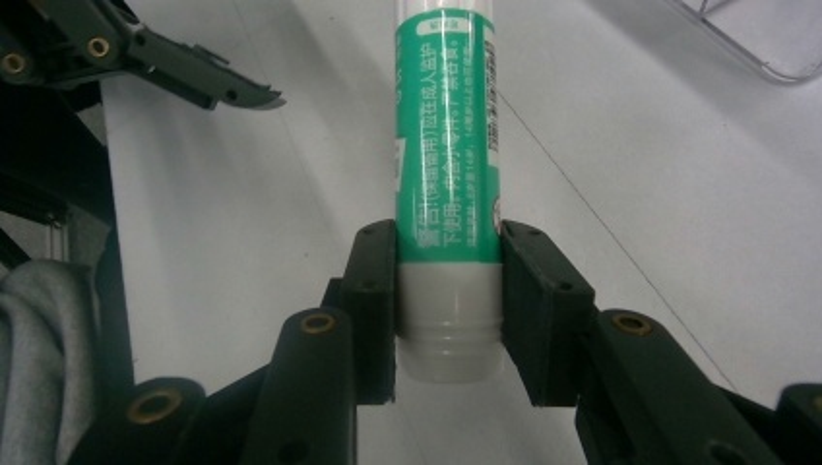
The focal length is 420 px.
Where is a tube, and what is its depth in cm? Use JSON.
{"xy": [448, 276], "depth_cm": 7.8}
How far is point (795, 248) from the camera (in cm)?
12.5
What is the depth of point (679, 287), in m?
0.13
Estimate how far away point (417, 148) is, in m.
0.08
